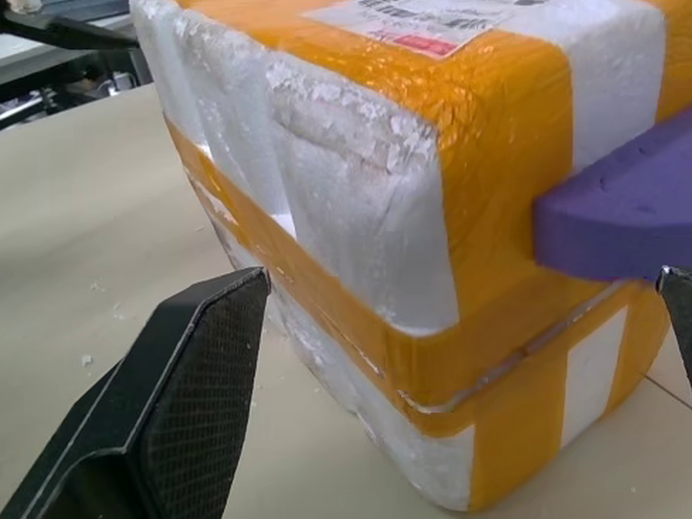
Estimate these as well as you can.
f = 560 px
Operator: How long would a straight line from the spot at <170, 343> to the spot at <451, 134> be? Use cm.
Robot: Roughly 7.1 cm in a straight line.
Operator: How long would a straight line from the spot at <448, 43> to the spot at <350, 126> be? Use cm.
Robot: Roughly 3.2 cm in a straight line.
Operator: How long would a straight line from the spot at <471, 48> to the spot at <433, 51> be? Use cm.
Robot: Roughly 0.9 cm in a straight line.
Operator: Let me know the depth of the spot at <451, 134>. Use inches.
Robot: Roughly 4.4 in from the viewpoint.
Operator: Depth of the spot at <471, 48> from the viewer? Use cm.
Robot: The depth is 12.8 cm.
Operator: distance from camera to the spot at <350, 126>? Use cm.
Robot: Close to 12.8 cm.
